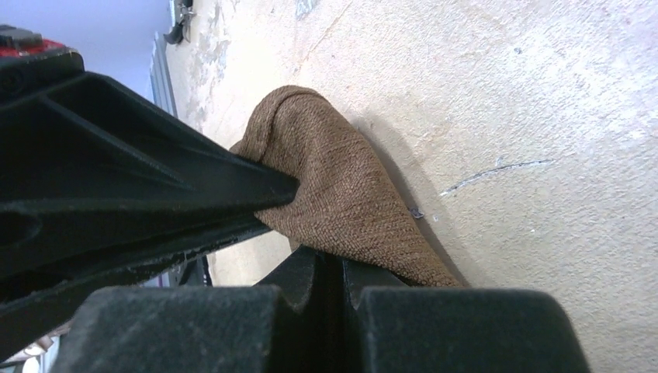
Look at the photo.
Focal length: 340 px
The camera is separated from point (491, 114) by 0.10 meters.
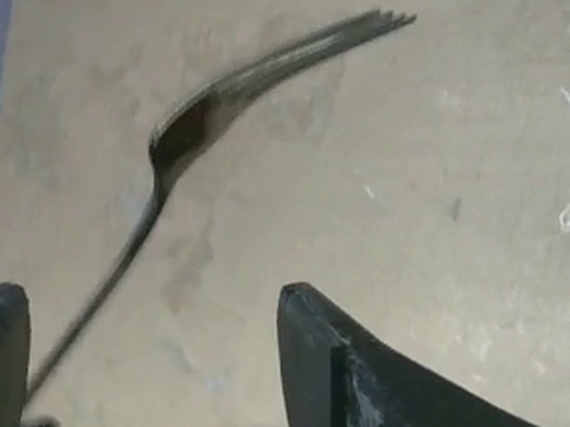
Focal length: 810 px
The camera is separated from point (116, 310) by 0.58 meters.
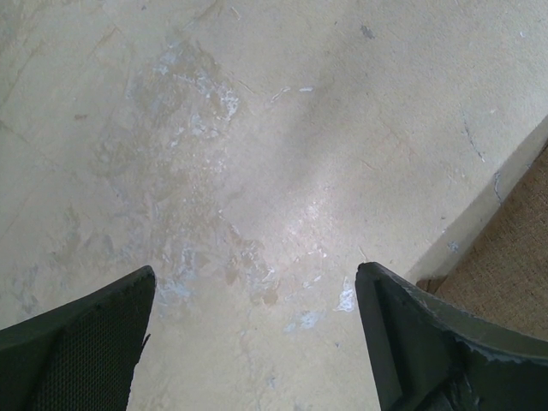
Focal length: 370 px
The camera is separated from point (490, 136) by 0.23 meters.
